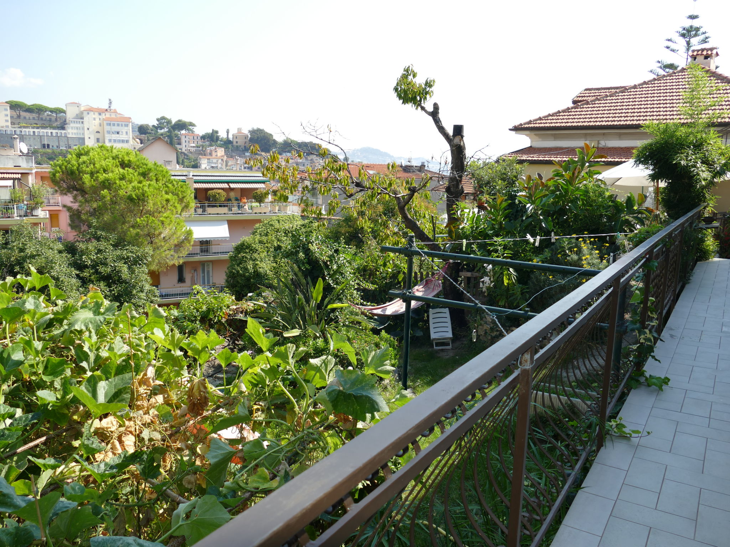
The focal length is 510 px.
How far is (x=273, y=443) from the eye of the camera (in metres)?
1.25

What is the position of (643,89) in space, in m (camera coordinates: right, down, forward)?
(9.05, -5.98, 16.69)

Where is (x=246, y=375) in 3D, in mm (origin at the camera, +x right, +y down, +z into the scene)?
(-361, 312, 1566)

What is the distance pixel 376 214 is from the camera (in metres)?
15.0

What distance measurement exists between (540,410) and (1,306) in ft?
8.88

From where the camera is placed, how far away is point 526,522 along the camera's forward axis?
5.19 feet

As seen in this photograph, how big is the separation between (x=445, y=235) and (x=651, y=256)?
6.13 meters

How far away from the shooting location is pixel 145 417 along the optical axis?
4.97 ft

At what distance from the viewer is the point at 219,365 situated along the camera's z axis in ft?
20.8

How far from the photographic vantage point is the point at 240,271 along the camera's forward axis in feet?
65.3

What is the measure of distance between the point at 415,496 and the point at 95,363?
1131 mm

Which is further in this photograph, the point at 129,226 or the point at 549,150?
the point at 129,226

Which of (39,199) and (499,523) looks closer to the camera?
(499,523)

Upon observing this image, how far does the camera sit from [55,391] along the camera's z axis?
146 centimetres

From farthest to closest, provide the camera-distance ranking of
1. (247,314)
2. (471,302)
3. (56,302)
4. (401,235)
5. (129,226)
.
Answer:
(129,226)
(401,235)
(471,302)
(247,314)
(56,302)

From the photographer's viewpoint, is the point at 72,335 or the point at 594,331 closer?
the point at 72,335

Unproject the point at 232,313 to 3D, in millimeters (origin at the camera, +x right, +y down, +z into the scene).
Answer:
(-1769, 542, 6879)

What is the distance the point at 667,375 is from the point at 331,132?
8.98 m

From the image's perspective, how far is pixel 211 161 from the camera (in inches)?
2677

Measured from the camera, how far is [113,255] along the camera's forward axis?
24578 mm

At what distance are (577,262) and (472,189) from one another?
14.4 m

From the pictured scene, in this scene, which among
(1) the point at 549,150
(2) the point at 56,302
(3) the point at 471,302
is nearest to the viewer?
(2) the point at 56,302

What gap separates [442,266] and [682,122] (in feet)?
25.7
